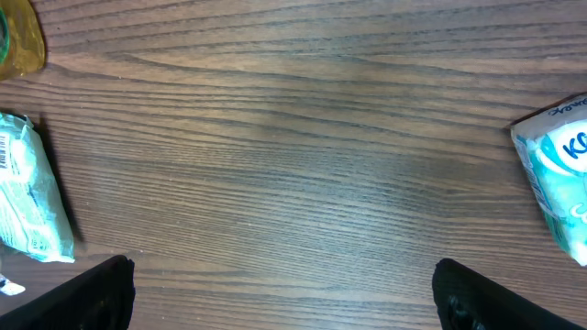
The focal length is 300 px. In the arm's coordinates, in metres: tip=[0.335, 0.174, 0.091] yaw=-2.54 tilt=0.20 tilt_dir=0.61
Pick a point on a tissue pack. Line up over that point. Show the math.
Tissue pack: at (559, 183)
Spot straight below the gripper: (323, 155)
Gap right in the picture ~ 0.109 m
Gap up in the picture ~ 0.009 m, ignoring height (the point only appears below the landing spot because of the viewpoint)
Picture right, in the arm's axes = (cos(yaw), sin(yaw)) = (cos(-2.54), sin(-2.54)) = (-0.824, -0.566)
Picture up, in the arm's axes = (-sin(yaw), cos(yaw)) = (0.566, -0.824)
Move = gap right * picture right + gap up * picture up = 0.109 * (-0.824, -0.566) + 0.009 * (0.566, -0.824) = (-0.085, -0.069) m
Goal = tip + move = (0.335, 0.174) + (-0.085, -0.069) = (0.250, 0.105) m
Length of the move = sqrt((-0.085)**2 + (-0.069)**2) = 0.109 m
Lined up before moving (within 0.02 m)? 0.109 >= 0.02, so no
